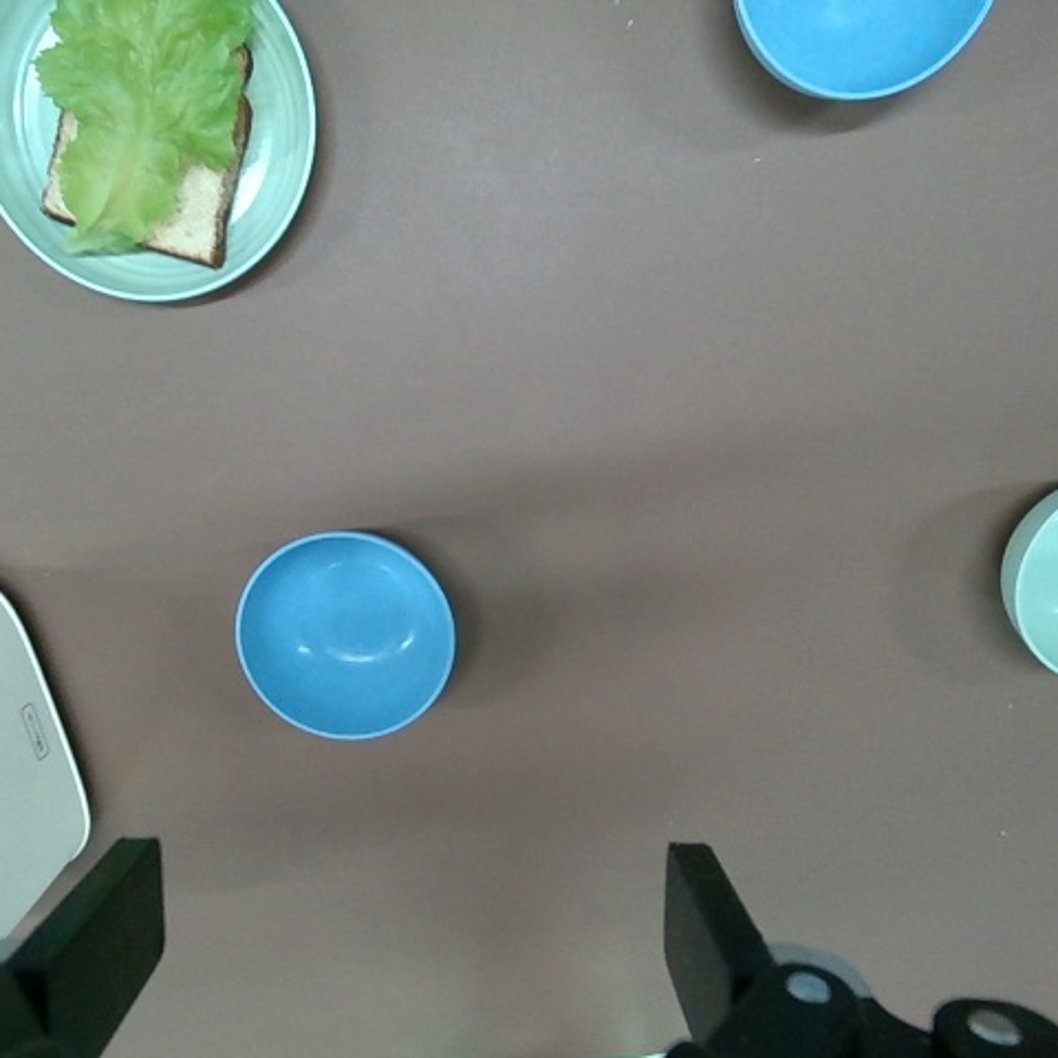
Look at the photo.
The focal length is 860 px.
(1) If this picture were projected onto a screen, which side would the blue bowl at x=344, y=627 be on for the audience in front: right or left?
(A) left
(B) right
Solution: (A)
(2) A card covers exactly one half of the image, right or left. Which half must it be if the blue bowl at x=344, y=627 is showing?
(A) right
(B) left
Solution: (A)
